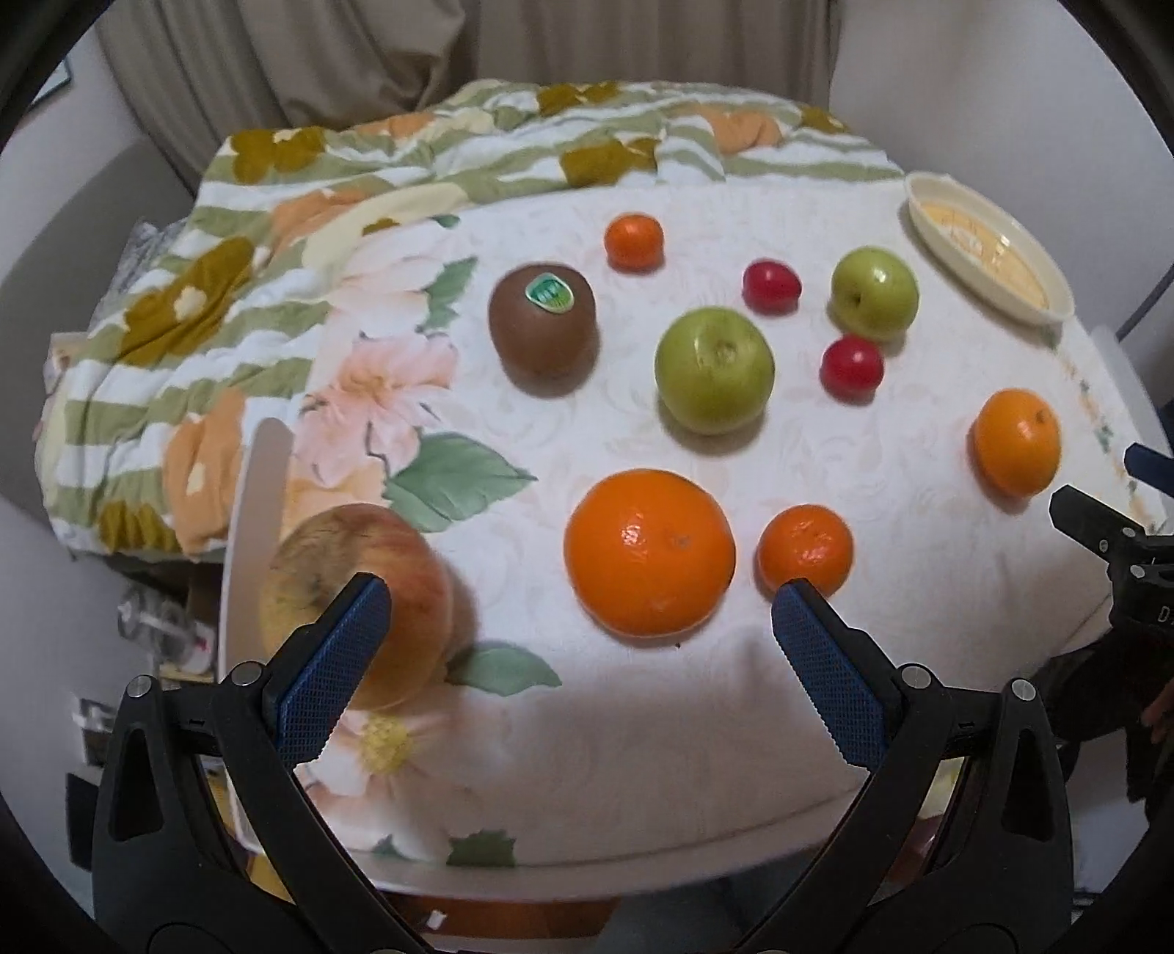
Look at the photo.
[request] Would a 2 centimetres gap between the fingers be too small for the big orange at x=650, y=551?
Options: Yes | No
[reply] Yes
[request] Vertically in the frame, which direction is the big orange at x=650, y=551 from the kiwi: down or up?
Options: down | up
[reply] down
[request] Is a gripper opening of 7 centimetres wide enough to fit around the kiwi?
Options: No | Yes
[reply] Yes
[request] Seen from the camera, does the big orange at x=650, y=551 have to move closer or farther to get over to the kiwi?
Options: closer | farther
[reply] farther
